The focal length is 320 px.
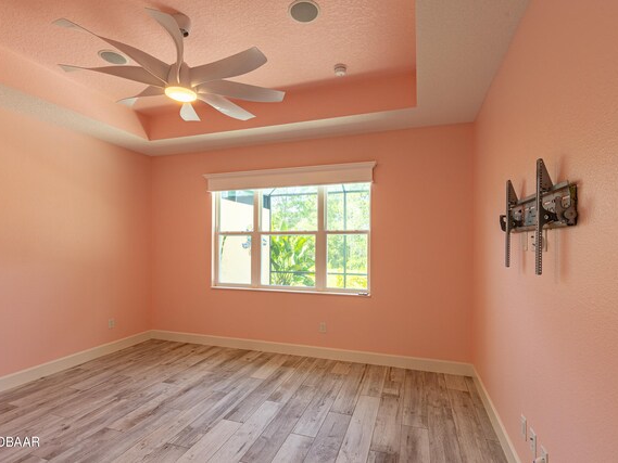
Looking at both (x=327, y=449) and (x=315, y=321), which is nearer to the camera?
(x=327, y=449)

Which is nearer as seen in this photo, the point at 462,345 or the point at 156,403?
the point at 156,403

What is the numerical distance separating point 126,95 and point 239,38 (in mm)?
1716

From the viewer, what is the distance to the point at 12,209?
300 cm

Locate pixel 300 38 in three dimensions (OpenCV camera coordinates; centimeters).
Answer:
(-7, -146, 241)

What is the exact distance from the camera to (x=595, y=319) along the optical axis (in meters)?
1.10

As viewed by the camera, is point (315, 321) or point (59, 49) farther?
point (315, 321)

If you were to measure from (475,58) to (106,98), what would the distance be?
11.6 feet

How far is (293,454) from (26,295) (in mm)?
3004

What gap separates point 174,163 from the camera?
4522 millimetres

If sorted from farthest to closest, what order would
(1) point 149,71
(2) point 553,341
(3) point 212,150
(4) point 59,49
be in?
(3) point 212,150 > (4) point 59,49 > (1) point 149,71 > (2) point 553,341

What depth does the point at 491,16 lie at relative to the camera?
1.83 metres

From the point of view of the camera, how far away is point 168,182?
4543 mm

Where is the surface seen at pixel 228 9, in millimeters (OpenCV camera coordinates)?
(-532, -1467, 2089)

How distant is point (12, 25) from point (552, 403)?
3973 mm

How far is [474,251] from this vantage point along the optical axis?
3.34 meters

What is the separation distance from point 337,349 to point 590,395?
9.26ft

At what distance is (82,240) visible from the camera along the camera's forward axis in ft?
12.0

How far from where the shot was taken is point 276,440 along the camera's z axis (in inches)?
87.6

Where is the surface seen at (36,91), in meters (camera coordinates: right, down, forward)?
(-2.37, -1.22, 2.70)

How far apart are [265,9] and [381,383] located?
3291 mm

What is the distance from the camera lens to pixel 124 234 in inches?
166

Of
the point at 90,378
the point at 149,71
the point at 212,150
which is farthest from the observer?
the point at 212,150
